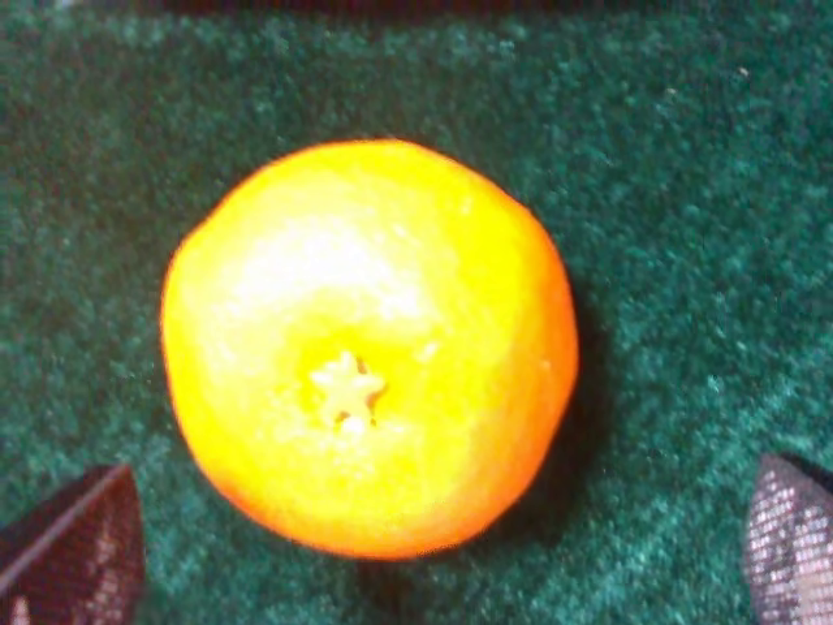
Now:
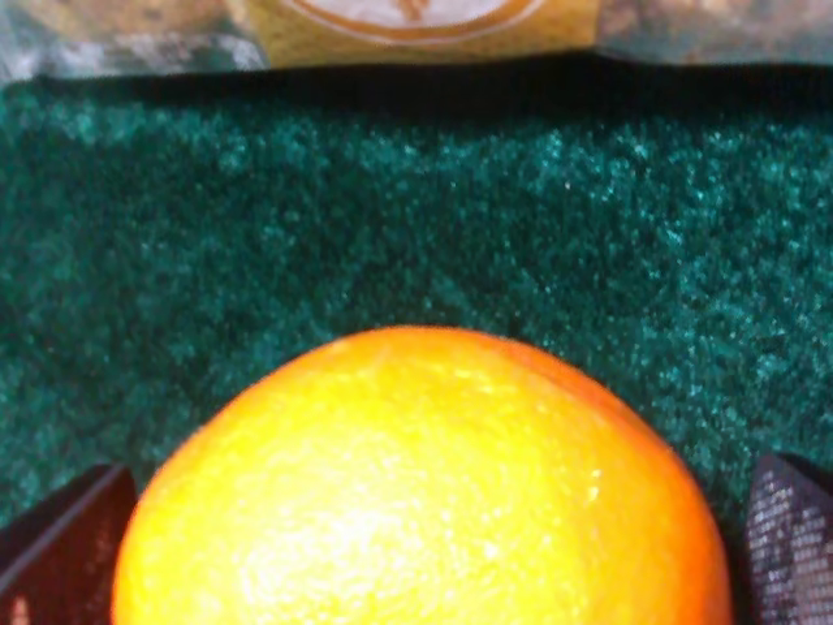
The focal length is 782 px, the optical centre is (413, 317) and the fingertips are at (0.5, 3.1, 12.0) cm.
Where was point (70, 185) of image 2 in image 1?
[119, 78]
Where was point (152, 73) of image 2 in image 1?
out of view
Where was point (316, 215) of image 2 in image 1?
[297, 92]
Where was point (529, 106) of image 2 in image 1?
[444, 1]
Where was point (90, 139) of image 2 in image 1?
[133, 43]
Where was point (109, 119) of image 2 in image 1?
[147, 26]
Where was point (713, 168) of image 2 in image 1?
[572, 45]
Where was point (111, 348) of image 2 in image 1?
[148, 200]
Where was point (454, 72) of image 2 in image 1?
out of view
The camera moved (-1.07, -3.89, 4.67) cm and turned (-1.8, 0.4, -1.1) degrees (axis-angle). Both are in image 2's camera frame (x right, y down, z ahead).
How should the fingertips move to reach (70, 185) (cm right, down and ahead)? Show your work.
Match in image 1: (119, 78)
Lens distortion: small
Corrected for the turn = (119, 78) rotated by (1.8, -0.4, 1.1) degrees = (115, 44)
Shift in y = 44 − 185 = -141 px
Pixels from centre = 44 − 317 = -273 px
Depth = (focal length × move down − pixels from centre × move ahead) / shift = (782 × (-3.89) − (-273) × 4.67) / (-141) = (-3041.98 − (-1274.91)) / (-141) = -1767.07 / (-141) = 12.5 cm
Right of the camera = (x − centre x) × depth / focal length = (70 − 413) × 12.5 / 782 = -5.5 cm
Down from the camera = (y − centre y) × depth / focal length = (185 − 317) × 12.5 / 782 = -2.1 cm
Offset = (right, down, depth) − fingertips = (-5.5, -2.1, 12.5) − (0.5, 3.1, 12.0) = (-6.0, -5.2, 0.5) cm
Is that point where the fingertips would close? no
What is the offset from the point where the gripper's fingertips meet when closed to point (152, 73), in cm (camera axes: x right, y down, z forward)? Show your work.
Match in image 1: out of view, so can't triangulate
Estimated depth ≈ 11.4 cm
Right of the camera = (x − centre x) × depth / focal length = (152 − 413) × 11.4 / 782 = -3.8 cm
Down from the camera = (y − centre y) × depth / focal length = (73 − 317) × 11.4 / 782 = -3.6 cm
Offset = (right, down, depth) − fingertips = (-3.8, -3.6, 11.4) − (0.5, 3.1, 12.0) = (-4.3, -6.7, -0.6) cm
Is that point where the fingertips would close? no
